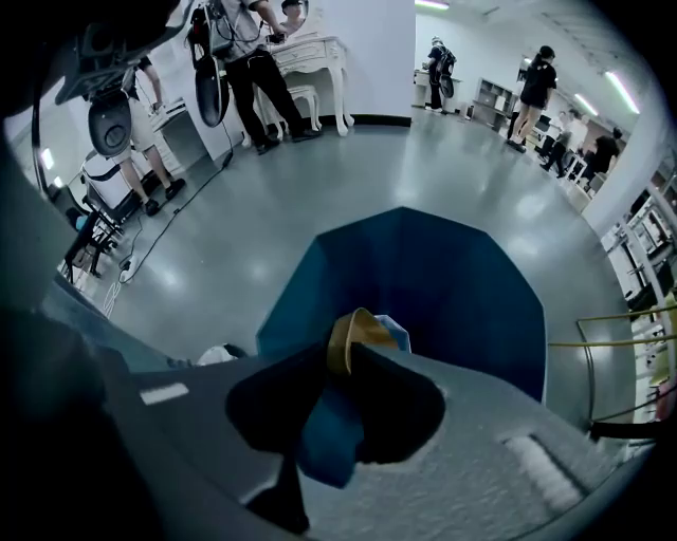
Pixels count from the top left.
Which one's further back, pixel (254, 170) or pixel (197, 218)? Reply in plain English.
It's pixel (254, 170).
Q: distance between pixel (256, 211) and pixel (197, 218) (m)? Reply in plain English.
Just about 0.403 m.
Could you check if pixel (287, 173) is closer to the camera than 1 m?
yes
